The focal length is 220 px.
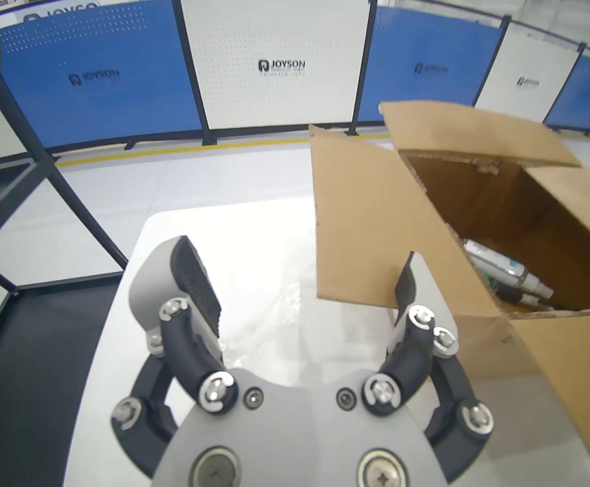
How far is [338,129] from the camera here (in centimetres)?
241.9

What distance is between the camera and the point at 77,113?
1.744 m

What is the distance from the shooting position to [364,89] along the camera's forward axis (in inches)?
85.69

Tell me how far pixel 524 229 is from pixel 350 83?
2.329 metres

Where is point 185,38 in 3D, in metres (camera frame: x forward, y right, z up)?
(1.594, -0.898, 1.590)

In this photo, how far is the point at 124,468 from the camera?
184mm

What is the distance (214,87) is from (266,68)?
1.604ft

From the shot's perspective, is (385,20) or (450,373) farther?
(385,20)

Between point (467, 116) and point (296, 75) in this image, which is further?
point (296, 75)

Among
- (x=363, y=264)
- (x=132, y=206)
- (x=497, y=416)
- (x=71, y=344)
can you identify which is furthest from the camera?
(x=132, y=206)

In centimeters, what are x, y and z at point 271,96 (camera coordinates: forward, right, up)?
(203.8, -27.6, 139.2)

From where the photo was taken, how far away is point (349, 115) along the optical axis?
2334 millimetres

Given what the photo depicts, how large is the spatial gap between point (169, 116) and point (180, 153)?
0.342m

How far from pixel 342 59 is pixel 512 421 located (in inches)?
100.65

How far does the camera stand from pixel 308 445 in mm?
52

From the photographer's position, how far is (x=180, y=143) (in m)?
2.153

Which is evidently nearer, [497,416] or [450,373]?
[450,373]

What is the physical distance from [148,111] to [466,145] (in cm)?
248.6

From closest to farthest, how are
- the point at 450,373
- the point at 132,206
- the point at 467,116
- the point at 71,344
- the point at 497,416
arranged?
the point at 450,373 → the point at 497,416 → the point at 467,116 → the point at 71,344 → the point at 132,206

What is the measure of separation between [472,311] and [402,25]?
272.9 cm

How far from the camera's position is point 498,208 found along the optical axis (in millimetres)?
347

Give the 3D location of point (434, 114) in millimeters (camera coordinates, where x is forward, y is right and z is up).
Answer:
(336, 211, 205)

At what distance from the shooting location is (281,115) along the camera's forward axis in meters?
2.179
